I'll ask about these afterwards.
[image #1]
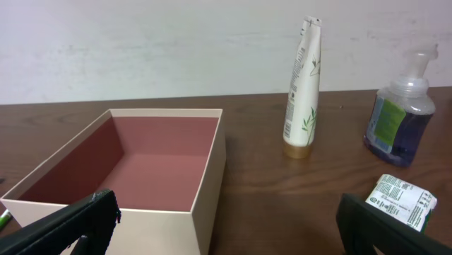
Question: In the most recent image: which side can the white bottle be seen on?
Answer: right

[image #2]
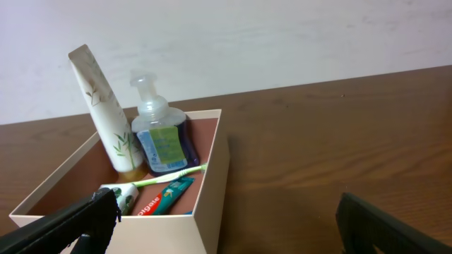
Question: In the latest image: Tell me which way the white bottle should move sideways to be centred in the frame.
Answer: right

